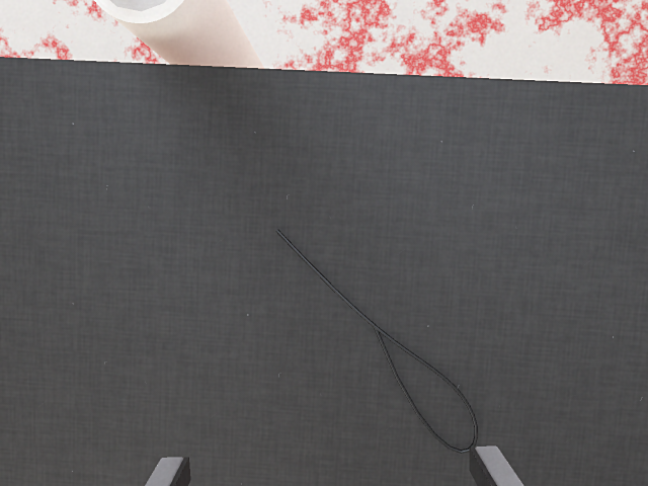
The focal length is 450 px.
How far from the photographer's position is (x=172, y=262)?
0.38 metres

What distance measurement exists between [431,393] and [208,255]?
0.22 m

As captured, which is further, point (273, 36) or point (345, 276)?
point (273, 36)

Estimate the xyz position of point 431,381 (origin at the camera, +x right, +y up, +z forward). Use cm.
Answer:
(9.2, -11.8, 38.0)

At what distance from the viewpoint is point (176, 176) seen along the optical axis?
0.37 meters

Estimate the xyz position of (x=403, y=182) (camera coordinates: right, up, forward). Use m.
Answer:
(0.065, 0.050, 0.367)

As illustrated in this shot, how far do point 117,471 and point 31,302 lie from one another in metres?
0.17

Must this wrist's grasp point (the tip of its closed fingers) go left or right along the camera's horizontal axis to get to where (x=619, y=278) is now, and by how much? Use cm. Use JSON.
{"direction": "right", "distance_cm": 24.1}

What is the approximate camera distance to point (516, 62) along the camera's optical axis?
1.10 metres

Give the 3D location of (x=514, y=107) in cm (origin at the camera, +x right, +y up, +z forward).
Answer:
(15.3, 10.9, 35.8)

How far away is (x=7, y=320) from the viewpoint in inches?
15.34

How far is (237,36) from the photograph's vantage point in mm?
480

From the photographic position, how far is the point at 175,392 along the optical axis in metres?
0.39

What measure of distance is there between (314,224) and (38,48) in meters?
1.17

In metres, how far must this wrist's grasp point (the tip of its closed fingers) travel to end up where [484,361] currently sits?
0.25

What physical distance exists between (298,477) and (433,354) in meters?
0.16

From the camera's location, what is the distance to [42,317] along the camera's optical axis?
1.274 feet

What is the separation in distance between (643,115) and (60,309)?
50.9cm

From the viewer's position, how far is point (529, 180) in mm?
363

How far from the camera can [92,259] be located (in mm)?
382

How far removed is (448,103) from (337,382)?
0.818 feet

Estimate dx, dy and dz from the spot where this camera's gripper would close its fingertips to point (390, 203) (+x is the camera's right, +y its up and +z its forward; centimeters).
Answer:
(5.3, 11.6, 20.0)

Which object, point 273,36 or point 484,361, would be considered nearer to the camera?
point 484,361
